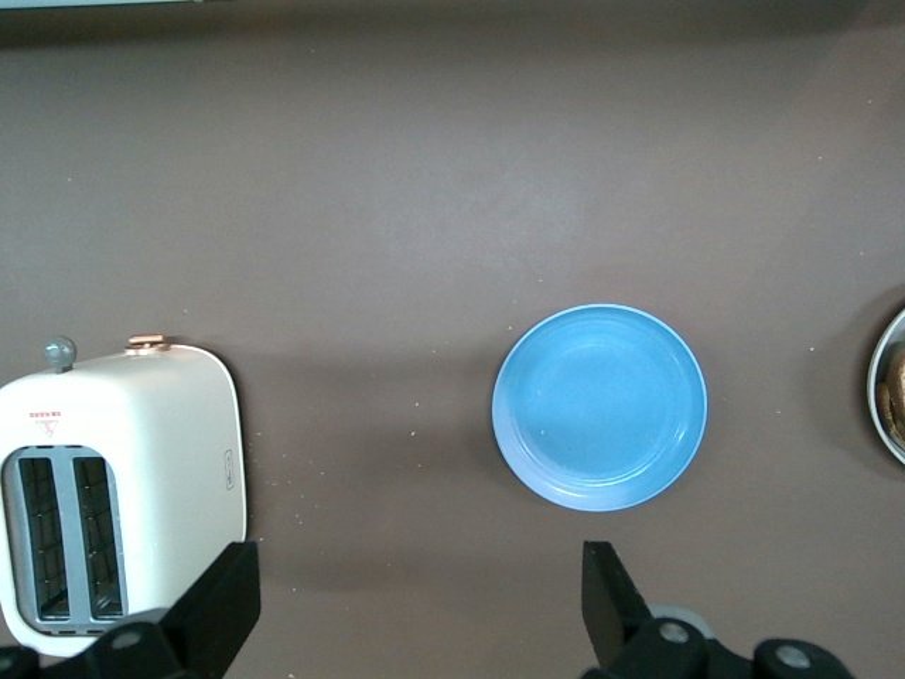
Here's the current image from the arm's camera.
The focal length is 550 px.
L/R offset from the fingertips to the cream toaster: left 233mm
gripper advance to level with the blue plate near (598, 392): 360mm
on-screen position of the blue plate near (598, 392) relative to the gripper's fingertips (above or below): above
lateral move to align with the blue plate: right 145mm
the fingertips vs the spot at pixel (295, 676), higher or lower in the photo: higher
